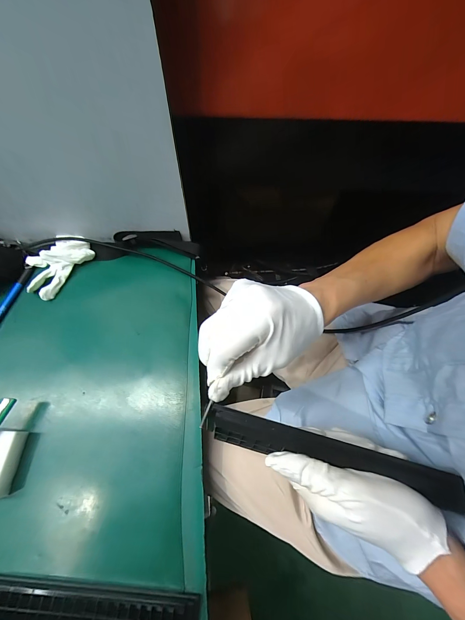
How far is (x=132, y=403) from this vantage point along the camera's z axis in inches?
14.77

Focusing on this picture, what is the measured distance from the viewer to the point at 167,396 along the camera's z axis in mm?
379

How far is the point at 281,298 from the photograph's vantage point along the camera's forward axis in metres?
0.213

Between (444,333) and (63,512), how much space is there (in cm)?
45.4

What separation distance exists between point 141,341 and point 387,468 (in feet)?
1.123

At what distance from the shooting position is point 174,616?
0.268 metres

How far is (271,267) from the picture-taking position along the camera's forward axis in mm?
1108

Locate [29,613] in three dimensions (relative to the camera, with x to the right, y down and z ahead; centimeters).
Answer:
(-21.0, 31.4, 26.7)

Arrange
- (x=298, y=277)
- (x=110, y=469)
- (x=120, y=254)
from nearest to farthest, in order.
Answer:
(x=110, y=469) < (x=120, y=254) < (x=298, y=277)

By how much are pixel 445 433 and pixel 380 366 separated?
11.4 centimetres

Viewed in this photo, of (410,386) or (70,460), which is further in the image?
(70,460)

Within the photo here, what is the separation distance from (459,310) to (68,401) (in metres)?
0.466

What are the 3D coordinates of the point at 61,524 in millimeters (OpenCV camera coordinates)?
(-205, 259, 310)

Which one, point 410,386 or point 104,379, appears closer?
point 410,386

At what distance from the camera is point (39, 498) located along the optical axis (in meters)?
0.322

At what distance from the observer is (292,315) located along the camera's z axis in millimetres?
210

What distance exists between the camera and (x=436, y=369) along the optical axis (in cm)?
21.3

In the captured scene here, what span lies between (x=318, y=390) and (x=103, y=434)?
302 mm

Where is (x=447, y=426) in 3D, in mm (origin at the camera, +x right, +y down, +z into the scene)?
(156, 84, 187)

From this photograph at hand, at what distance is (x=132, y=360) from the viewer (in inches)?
15.62

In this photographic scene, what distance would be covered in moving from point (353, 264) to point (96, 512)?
424 millimetres

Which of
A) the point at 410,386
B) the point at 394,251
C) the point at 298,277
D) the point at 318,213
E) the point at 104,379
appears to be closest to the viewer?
the point at 410,386

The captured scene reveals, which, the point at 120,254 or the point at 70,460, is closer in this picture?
the point at 70,460
